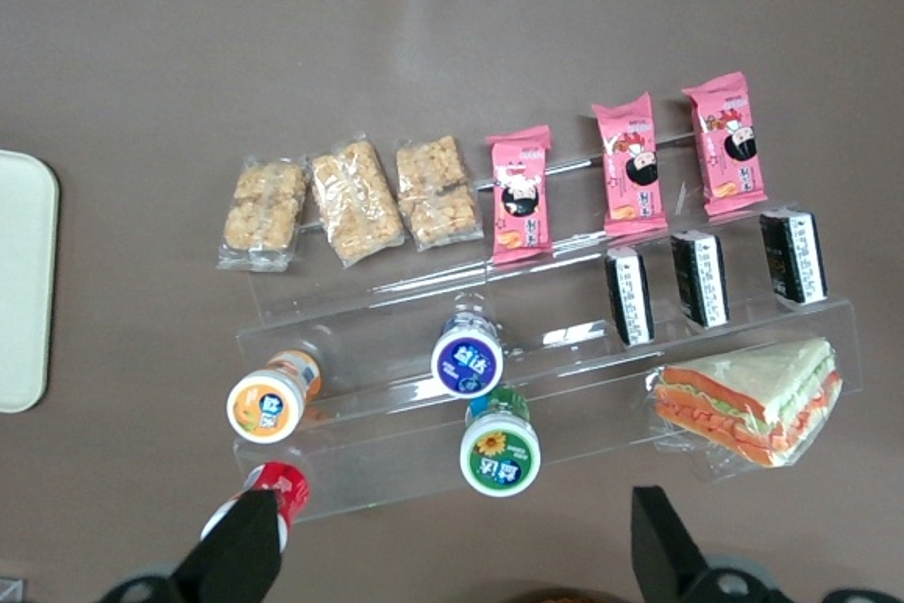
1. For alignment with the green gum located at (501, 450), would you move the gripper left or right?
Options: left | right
right
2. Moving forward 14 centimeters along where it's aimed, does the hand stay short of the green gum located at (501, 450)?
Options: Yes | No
Yes
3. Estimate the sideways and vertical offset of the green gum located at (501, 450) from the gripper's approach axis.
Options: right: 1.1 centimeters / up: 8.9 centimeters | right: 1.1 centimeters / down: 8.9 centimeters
right: 1.1 centimeters / down: 8.9 centimeters
